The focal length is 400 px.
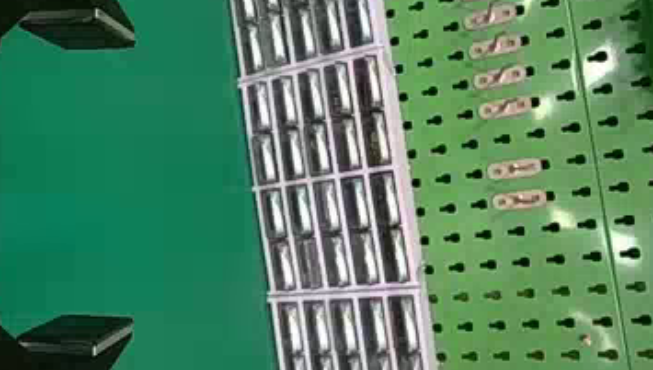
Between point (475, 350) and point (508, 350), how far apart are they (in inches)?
2.01

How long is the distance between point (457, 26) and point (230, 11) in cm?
37.2

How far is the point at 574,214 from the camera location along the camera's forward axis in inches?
24.26

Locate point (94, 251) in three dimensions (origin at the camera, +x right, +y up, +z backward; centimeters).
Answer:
(-20.2, -5.8, -34.2)

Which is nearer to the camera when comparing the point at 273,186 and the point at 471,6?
the point at 273,186

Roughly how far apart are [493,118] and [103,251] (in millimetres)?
580

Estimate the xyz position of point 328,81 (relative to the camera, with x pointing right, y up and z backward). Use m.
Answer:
(0.002, 0.147, -0.564)

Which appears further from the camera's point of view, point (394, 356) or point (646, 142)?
point (646, 142)

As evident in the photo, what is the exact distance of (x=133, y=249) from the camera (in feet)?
1.25

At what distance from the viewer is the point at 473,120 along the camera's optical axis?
2.150 feet

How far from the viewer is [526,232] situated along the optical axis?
2.087 feet

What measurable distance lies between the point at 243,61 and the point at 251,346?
419 millimetres

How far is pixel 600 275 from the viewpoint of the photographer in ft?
2.00

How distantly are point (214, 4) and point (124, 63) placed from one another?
8.96 inches

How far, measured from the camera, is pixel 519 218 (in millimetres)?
638

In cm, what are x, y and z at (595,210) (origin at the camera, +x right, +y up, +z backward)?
(41.0, -3.9, -60.8)

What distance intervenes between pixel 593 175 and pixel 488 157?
15.3 centimetres

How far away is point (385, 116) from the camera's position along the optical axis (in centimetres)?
54.0

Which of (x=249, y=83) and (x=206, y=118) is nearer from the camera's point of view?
(x=206, y=118)

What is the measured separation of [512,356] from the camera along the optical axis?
0.65m

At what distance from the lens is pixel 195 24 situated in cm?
52.8
